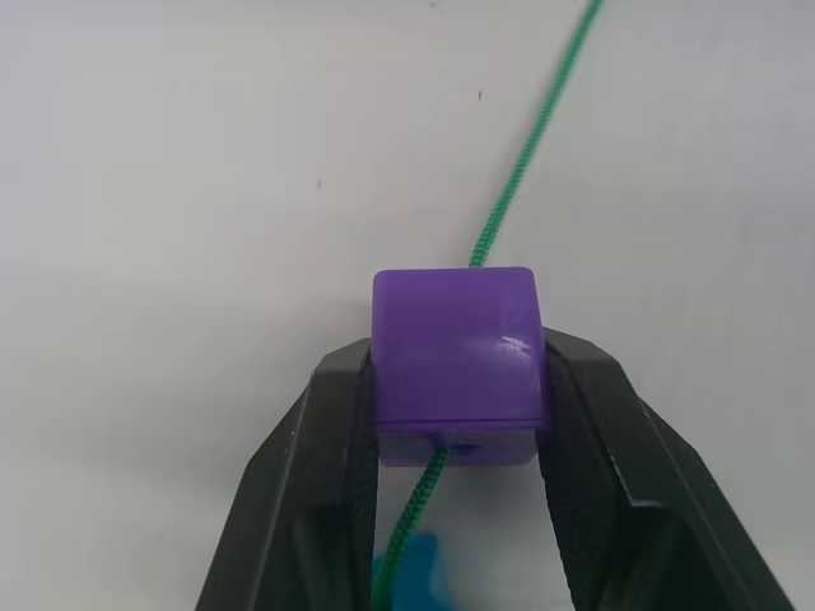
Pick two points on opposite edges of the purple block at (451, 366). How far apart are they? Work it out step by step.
Actual size ≈ 2.7 cm
Opposite edges: (375, 369), (543, 364)
Size in the image = sqrt((543 - 375)^2 + (369 - 364)^2) = 168 px
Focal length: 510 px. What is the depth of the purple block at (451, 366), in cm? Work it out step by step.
Depth = focal length * actual size / size in the image = 510 * 2.7 / 168 = 8.2 cm
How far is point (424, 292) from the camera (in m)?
0.089
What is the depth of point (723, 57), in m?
0.130
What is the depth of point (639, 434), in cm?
6.4
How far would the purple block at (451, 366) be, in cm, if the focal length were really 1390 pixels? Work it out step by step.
Depth = focal length * actual size / size in the image = 1390 * 2.7 / 168 = 22.3 cm
